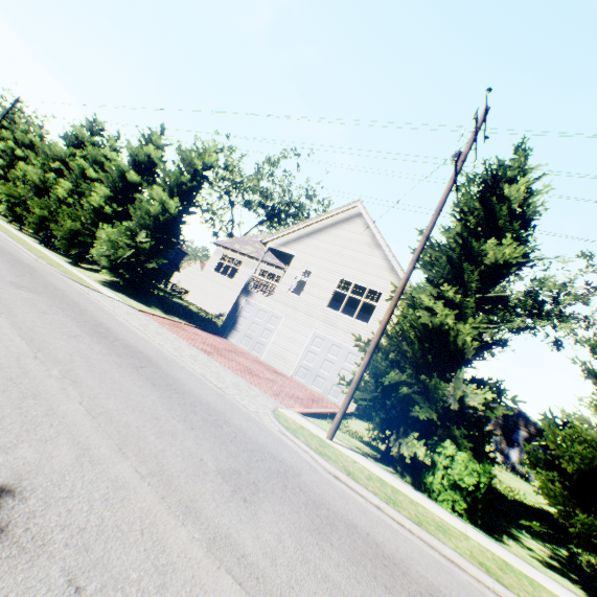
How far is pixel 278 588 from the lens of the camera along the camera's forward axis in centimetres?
280

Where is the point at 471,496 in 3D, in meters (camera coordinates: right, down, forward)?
(4.30, 4.91, 8.30)

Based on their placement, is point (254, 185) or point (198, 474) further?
point (254, 185)

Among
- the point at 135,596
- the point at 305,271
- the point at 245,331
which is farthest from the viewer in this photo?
the point at 305,271

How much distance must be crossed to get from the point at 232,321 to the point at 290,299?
4.17 meters

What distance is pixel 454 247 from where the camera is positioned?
36.3 feet

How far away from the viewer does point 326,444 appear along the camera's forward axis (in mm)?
8550

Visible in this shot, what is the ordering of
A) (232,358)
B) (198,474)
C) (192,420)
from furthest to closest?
(232,358)
(192,420)
(198,474)

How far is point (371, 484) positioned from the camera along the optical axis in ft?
23.1

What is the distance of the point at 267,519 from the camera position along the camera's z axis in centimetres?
376

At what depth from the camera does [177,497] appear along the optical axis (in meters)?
3.30

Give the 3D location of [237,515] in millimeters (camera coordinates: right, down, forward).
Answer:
(-623, 2251, 3526)

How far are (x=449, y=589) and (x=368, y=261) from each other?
15.9m

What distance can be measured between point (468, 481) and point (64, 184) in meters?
31.4

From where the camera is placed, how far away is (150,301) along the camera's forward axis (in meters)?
20.4

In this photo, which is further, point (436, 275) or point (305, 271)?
point (305, 271)

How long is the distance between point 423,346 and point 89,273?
20.3 m

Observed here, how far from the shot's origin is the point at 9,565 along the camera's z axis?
191 cm

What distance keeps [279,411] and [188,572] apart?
7274 millimetres

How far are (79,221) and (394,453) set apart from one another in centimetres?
2512

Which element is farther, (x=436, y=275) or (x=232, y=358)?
(x=232, y=358)

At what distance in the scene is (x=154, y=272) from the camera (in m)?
20.9

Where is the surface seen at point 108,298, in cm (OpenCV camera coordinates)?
(-829, -1, 1485)
